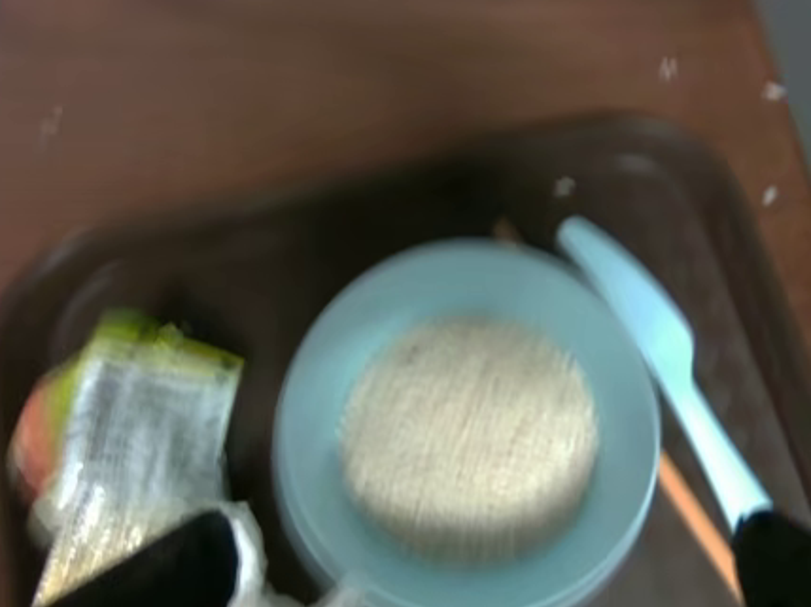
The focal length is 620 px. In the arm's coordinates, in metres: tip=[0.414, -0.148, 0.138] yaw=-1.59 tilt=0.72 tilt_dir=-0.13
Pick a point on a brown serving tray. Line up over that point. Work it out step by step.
Brown serving tray: at (235, 269)
Going straight down, the gripper lands at: (451, 511)
Error right in the image ~ -0.088 m
Error up in the image ~ 0.090 m
Image right, in the arm's axes = (cos(yaw), sin(yaw)) = (cos(-1.59), sin(-1.59)) = (-0.019, -1.000)
Image up, in the arm's axes = (-sin(yaw), cos(yaw)) = (1.000, -0.019)
Move = error right * image right + error up * image up = -0.088 * (-0.019, -1.000) + 0.090 * (1.000, -0.019) = (0.092, 0.086) m
Goal = tip + move = (0.414, -0.148) + (0.092, 0.086) = (0.506, -0.062) m
Length of the move = sqrt(0.092**2 + 0.086**2) = 0.126 m
Lined up before the move (within 0.02 m)? 0.126 >= 0.02, so no
